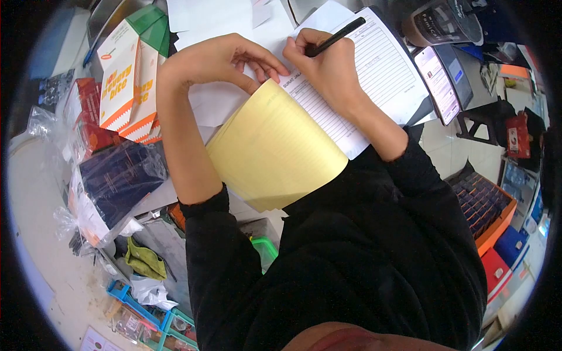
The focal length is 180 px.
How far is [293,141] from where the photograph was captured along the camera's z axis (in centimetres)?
22.9

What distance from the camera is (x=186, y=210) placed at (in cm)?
26.0

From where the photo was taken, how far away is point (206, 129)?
0.27 meters

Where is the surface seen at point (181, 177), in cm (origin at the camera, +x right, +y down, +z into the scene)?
(-13.5, 0.5, 21.2)

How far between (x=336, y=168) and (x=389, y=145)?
0.08 m

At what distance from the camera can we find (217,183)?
0.902 feet

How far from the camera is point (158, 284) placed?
522 mm

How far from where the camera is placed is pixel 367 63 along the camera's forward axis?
199mm

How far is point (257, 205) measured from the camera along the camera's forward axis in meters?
0.33

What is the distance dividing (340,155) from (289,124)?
83mm

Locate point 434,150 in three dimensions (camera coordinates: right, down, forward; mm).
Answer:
(1153, -174, 991)

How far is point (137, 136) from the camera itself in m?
0.20

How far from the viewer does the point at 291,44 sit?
0.586ft

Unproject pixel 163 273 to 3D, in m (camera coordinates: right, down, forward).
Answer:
(-0.445, 0.373, 0.476)
